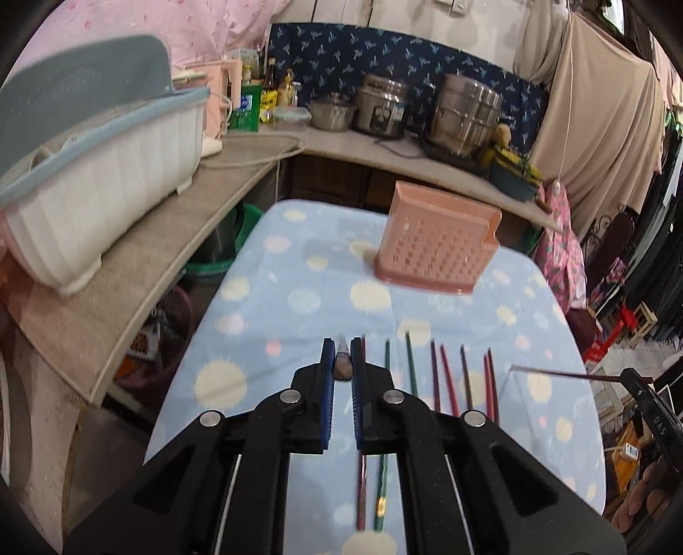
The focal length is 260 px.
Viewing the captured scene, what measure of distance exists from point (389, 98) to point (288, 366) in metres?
0.995

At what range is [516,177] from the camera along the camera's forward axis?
0.760 m

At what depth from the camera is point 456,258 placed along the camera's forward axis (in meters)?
0.376

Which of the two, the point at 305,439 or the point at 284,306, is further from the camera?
the point at 284,306

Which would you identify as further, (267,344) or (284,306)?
(284,306)

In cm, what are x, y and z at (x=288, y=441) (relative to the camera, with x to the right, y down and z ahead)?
(-1.5, 4.6, 6.2)

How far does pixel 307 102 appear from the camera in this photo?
1.144 meters

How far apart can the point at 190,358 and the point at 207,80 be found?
2.035 ft

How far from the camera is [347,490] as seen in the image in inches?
7.70

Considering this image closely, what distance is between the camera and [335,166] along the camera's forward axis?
864 millimetres

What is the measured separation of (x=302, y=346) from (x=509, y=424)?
300 millimetres

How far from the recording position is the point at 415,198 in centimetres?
37.3

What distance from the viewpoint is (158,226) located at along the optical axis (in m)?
0.323

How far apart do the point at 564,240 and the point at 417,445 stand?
1.274 m

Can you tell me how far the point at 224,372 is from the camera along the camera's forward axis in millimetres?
265

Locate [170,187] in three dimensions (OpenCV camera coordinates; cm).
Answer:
(-28.4, -14.8, 34.8)

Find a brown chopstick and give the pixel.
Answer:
(342, 369)

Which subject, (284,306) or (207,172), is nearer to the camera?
(284,306)
